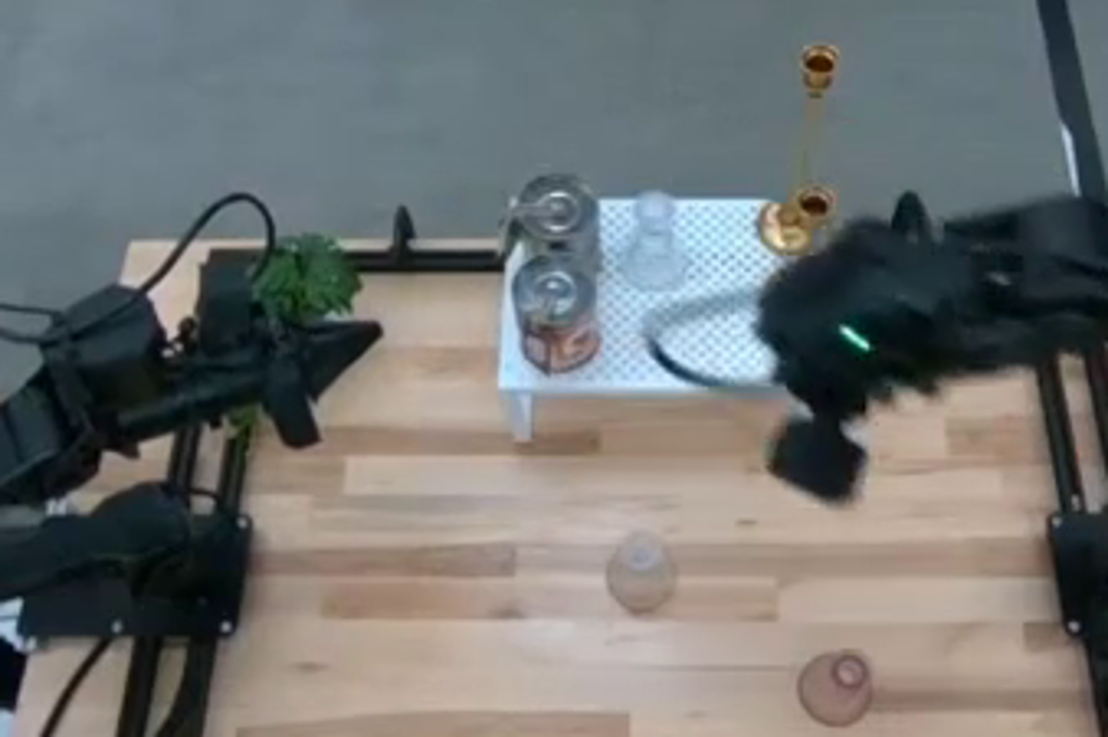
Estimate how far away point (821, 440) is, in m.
0.647
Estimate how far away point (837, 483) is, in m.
0.651
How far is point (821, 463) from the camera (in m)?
0.645
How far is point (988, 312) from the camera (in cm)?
53.9
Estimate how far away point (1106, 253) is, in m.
0.517
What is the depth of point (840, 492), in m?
0.655
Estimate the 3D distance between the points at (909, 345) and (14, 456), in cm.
61.0
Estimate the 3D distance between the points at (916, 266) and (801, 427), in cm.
14.5
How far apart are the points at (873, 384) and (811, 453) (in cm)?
5.7
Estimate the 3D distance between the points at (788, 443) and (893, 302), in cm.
13.7
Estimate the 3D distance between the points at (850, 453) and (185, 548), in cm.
60.3
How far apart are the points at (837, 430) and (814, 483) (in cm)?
3.6
